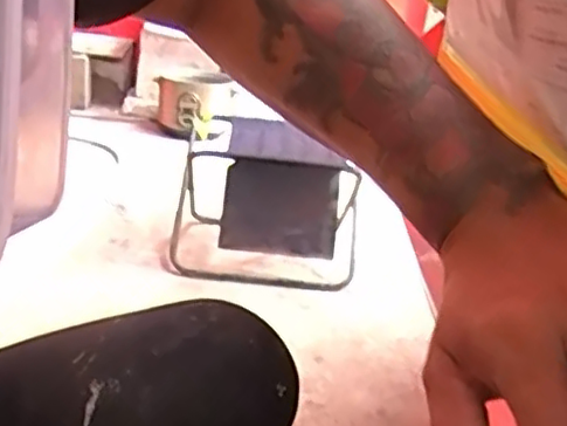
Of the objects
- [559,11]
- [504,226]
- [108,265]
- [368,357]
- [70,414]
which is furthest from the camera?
[108,265]

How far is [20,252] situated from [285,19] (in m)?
1.32

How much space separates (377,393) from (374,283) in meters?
0.33

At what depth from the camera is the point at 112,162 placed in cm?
205.7

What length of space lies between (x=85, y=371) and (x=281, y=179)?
1028 millimetres

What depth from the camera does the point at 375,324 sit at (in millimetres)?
1440

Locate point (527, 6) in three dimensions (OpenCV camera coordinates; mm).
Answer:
(121, -102, 367)

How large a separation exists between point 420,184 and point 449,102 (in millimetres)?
38

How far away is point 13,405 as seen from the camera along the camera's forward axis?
0.46 meters

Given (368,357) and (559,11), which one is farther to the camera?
(368,357)

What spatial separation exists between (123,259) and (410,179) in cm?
127.2

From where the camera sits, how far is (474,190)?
0.30 meters

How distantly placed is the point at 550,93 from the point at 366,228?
1.16 m

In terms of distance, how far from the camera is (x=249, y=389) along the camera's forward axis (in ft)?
1.58

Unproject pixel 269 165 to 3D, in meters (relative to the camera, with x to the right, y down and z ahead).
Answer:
(-0.028, -0.094, 1.467)

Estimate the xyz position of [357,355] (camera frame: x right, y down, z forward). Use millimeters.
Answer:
(131, 253, 1318)

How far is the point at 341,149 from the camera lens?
34.9 centimetres

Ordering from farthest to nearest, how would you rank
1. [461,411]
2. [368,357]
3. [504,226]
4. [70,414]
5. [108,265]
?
1. [108,265]
2. [368,357]
3. [70,414]
4. [504,226]
5. [461,411]

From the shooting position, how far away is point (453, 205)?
12.07 inches

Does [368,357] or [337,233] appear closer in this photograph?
[368,357]

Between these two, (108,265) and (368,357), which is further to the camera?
(108,265)

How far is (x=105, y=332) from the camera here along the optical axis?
0.49 m

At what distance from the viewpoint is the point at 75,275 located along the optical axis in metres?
1.47
